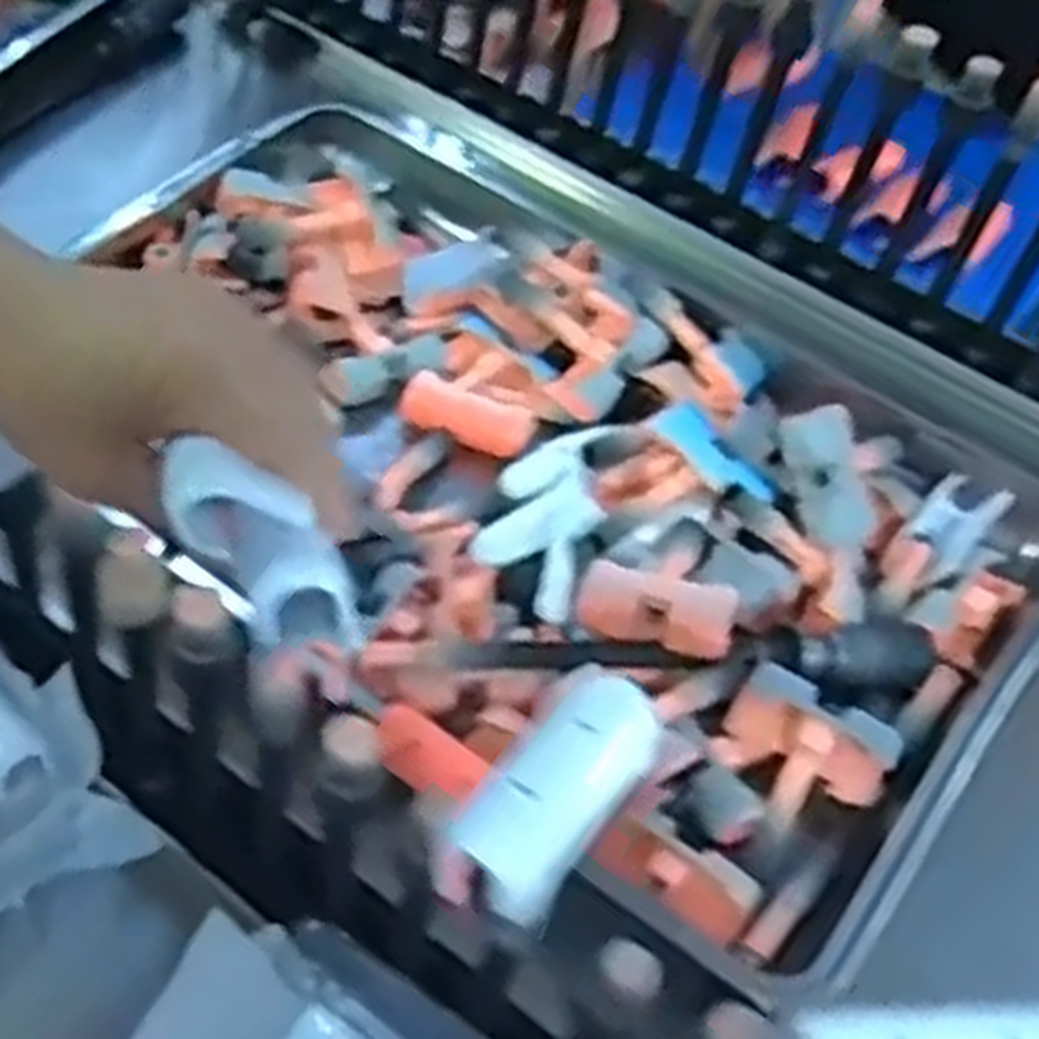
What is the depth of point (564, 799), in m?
0.398
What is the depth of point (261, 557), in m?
0.407
